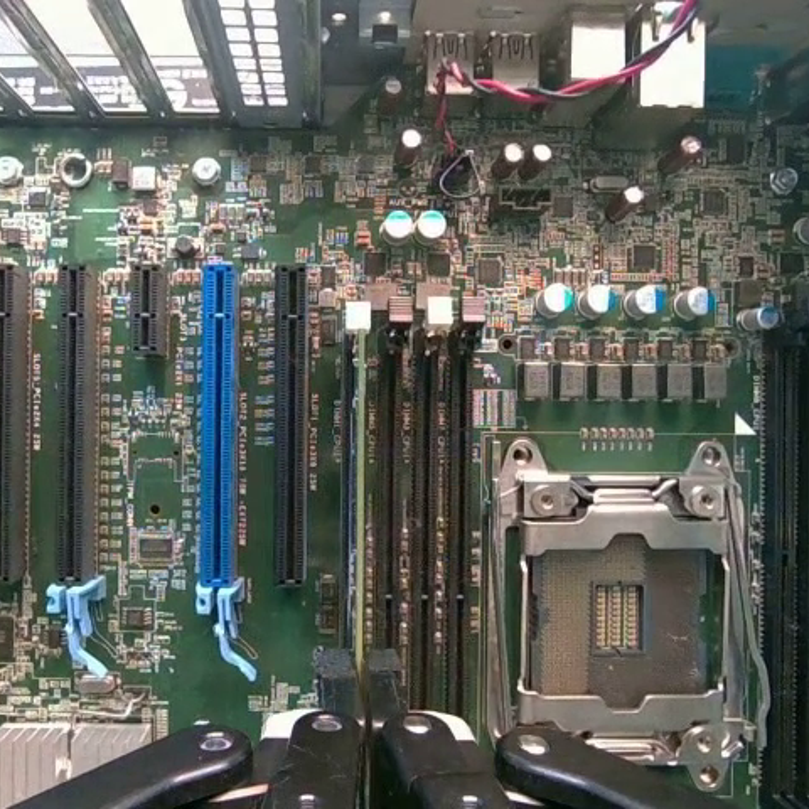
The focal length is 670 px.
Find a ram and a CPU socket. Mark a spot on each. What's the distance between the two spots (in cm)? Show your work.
Ram: at (353, 506), depth ≈ 18.7 cm
CPU socket: at (624, 592), depth ≈ 19.3 cm
Offset across the image ≈ 8.4 cm
Depth offset = 19.3 - 18.7 = 0.6 cm
Distance = √(offset across the image² + depth offset²) = √(8.4² + 0.6²) = 8.4 cm
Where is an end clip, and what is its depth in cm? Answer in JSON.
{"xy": [356, 314], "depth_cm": 17.4}
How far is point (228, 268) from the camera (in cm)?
18.7
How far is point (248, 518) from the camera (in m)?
0.194
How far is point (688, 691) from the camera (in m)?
0.192
